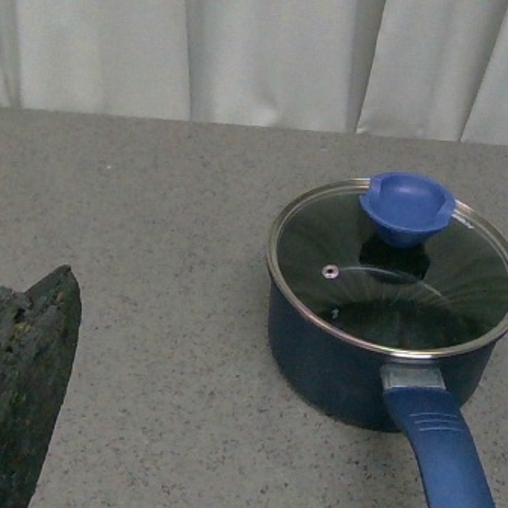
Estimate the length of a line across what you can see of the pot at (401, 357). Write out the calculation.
Physical size ≈ 14.0 cm
Opposite edges: (269, 342), (486, 363)
Size in the image = √((486 − 269)² + (363 − 342)²) = 218 px
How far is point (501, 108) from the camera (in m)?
0.690
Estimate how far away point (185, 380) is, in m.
0.411
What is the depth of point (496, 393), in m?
0.421
